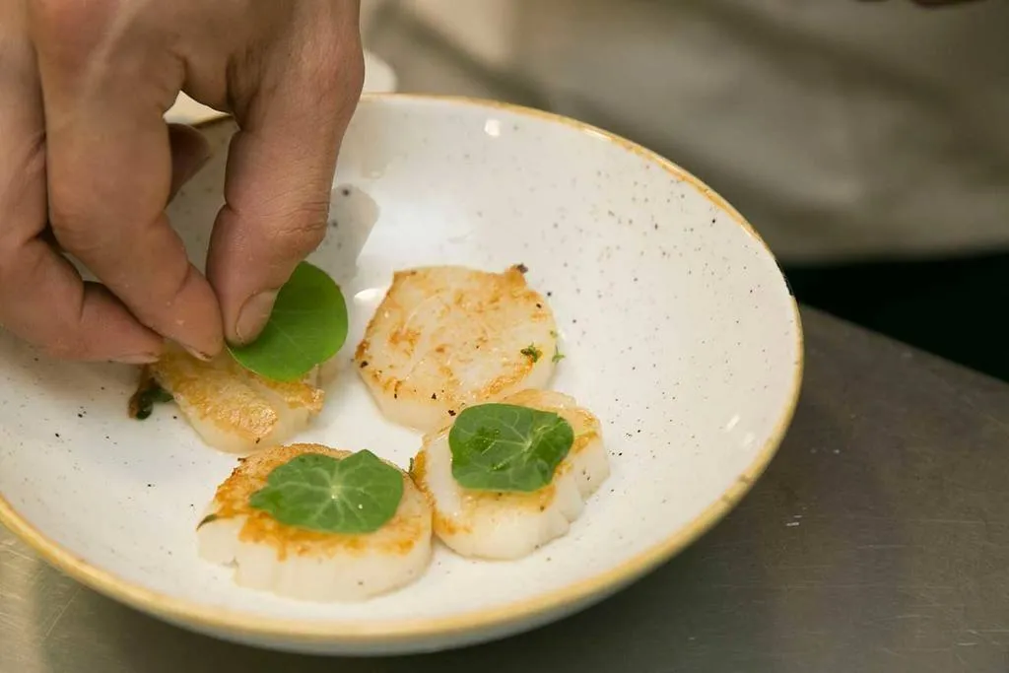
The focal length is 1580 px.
**The seared scallop located at (307, 547) is how far from the camera? Use metres. Answer in a sentence.**
The z-distance from the camera to the seared scallop located at (307, 547) is 0.321m.

**wondering how long the green herb garnish located at (332, 494) is
Use metres. Answer in a sentence.**
From one end to the other, the green herb garnish located at (332, 494) is roughly 0.032m.

**Estimate the physical length of the seared scallop located at (307, 547) from the picture. Use metres. Answer in a sentence.**
Tip to tip, the seared scallop located at (307, 547) measures about 0.047m.

**Using depth, how far is the seared scallop located at (307, 547) from the green herb garnish located at (332, 494)? Use metres. Answer in a sentence.**
As the crow flies, the seared scallop located at (307, 547) to the green herb garnish located at (332, 494) is 0.015m.

